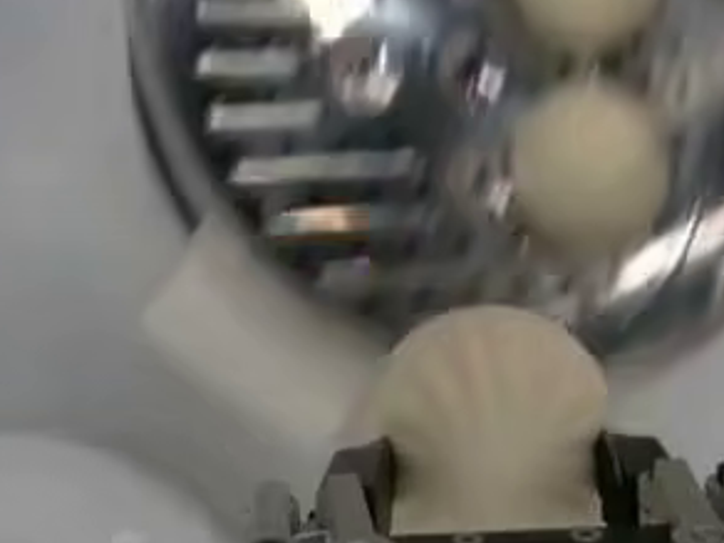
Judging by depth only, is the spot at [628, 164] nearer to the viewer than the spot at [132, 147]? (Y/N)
Y
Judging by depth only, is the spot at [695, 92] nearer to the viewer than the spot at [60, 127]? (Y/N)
Y
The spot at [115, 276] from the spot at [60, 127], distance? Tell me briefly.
About 8.8 cm.
